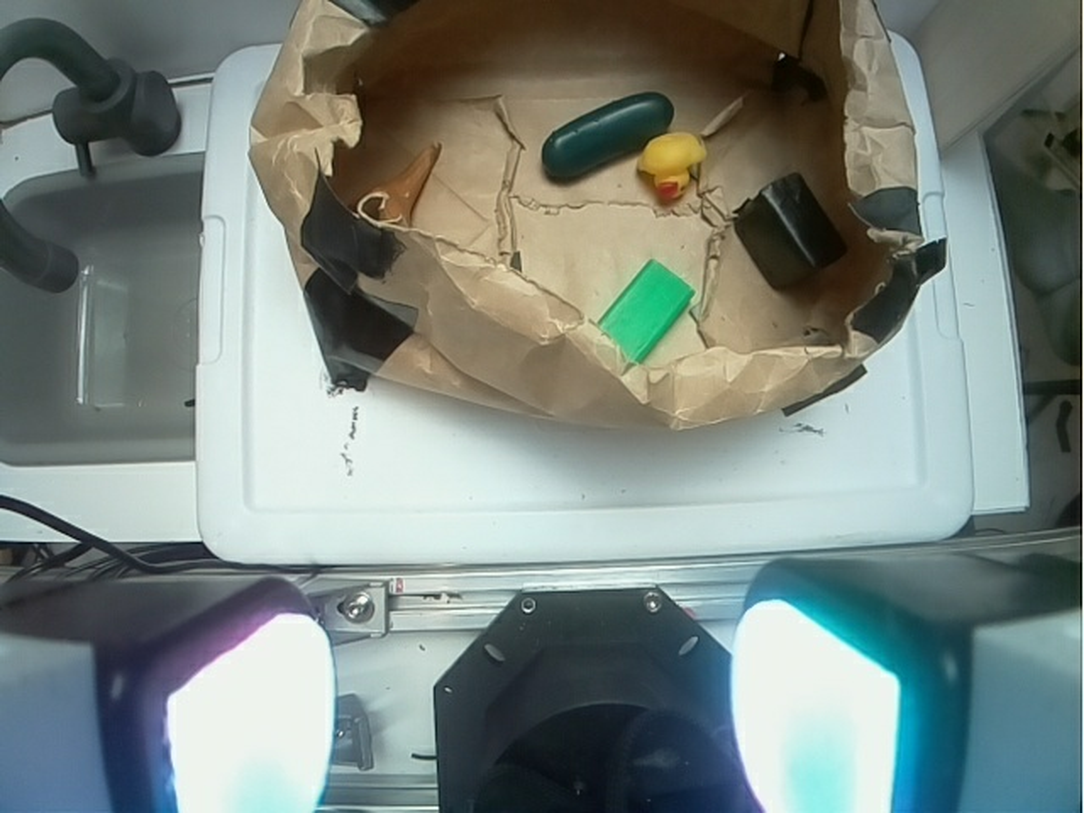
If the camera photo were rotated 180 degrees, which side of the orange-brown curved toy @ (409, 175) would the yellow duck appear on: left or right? left
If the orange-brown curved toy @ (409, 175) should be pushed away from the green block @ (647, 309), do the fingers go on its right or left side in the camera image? right
